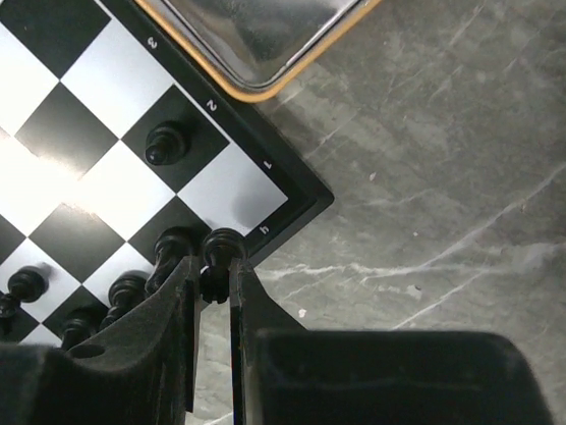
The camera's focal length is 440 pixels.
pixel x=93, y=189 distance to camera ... 18 centimetres
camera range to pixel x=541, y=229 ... 21 centimetres
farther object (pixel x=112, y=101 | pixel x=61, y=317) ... pixel x=61, y=317
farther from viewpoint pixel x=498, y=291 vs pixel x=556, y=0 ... pixel x=498, y=291
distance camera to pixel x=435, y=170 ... 20 centimetres
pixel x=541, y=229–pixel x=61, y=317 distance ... 22 centimetres
